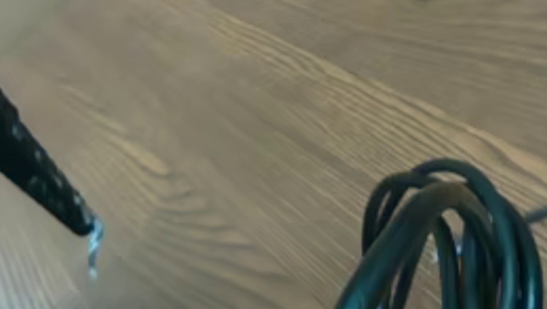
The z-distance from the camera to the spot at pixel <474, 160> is 45.4 cm.
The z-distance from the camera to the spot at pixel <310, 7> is 67.0 cm.
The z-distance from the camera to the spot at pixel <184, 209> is 56.2 cm.
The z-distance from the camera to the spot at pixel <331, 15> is 64.6 cm.
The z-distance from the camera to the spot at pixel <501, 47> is 51.5 cm.
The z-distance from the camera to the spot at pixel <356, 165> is 50.5 cm.
